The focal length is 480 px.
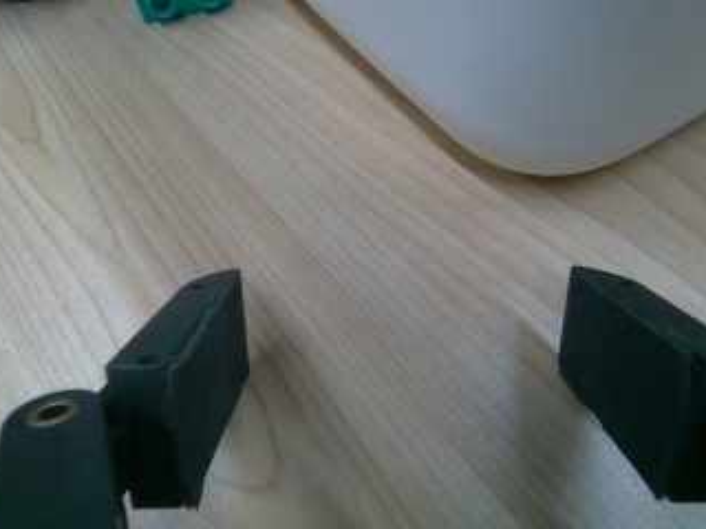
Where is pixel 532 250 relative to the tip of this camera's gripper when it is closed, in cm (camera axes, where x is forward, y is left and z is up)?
(0.7, -3.4, 1.0)

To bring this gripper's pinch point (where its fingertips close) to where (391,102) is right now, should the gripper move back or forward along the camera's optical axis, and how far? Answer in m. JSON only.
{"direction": "forward", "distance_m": 0.035}

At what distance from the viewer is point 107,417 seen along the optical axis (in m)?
0.061

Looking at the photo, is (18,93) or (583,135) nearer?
(583,135)

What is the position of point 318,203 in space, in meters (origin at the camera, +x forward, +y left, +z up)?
(0.128, 0.009, 0.016)

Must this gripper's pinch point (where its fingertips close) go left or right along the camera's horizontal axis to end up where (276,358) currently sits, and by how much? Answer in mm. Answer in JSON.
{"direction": "left", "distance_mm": 28}

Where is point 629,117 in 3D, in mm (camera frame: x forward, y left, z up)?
(112, -66, 35)

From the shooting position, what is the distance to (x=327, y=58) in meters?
0.159

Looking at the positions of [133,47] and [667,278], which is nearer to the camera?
[667,278]

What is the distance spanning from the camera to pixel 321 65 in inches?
6.18

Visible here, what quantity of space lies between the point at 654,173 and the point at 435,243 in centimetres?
6.7

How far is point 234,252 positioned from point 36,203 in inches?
2.27

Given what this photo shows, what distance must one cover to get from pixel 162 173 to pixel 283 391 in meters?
0.072

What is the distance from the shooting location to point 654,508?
0.089 metres

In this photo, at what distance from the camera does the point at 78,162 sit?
137 mm

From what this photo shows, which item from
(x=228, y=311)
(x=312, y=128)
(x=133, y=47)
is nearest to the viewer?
(x=228, y=311)

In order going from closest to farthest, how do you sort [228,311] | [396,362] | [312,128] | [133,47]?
[228,311]
[396,362]
[312,128]
[133,47]

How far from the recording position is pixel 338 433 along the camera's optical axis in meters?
0.099

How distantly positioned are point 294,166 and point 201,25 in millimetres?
76

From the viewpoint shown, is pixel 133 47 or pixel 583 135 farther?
pixel 133 47

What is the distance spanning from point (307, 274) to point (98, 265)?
2.06 inches

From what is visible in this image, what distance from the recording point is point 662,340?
64 mm

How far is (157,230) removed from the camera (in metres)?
0.125

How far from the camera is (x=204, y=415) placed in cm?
7.1

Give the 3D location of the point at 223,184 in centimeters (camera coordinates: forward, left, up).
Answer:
(13.2, 3.5, 2.2)

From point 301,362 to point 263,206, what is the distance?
0.147ft

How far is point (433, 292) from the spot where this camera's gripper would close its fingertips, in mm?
8
